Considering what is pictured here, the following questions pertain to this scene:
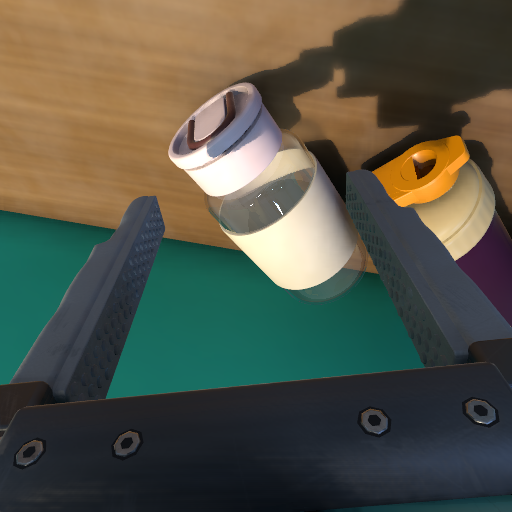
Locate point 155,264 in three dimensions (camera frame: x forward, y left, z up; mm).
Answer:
(392, 103, -9)

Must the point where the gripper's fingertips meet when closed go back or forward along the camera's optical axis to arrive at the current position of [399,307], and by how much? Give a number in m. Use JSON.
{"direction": "back", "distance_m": 0.059}

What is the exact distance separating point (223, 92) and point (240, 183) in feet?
0.231

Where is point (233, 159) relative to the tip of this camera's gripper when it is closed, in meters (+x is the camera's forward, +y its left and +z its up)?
(0.061, 0.012, 0.034)

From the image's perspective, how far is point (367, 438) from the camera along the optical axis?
54 mm

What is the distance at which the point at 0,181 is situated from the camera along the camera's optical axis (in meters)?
0.374

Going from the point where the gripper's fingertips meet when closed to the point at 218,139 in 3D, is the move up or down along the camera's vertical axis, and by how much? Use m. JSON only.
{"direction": "up", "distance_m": 0.042}

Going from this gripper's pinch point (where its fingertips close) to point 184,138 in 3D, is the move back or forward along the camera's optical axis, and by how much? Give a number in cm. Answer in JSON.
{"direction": "forward", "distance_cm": 9.7}

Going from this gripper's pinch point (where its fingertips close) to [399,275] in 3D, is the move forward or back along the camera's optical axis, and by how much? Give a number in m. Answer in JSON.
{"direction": "back", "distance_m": 0.062}

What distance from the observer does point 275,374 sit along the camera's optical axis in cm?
33.4

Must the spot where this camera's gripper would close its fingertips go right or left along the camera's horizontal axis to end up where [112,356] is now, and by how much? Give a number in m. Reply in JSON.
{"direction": "left", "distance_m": 0.037}

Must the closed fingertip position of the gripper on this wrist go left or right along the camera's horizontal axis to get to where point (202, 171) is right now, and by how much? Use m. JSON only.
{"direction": "left", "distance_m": 0.031}

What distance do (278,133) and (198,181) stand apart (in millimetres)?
60

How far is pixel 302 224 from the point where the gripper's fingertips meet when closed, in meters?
0.096

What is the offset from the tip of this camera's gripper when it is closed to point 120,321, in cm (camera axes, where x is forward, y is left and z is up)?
(-5.5, 3.8, -4.3)

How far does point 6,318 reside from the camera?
338 millimetres

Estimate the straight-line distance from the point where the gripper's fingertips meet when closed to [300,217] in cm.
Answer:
9.2

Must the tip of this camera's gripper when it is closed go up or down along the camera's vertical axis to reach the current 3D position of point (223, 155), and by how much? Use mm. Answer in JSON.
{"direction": "up", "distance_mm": 35}

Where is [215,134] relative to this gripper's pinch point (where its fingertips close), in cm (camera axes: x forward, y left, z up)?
(5.6, 2.2, 4.7)

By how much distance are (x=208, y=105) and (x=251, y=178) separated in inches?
2.79
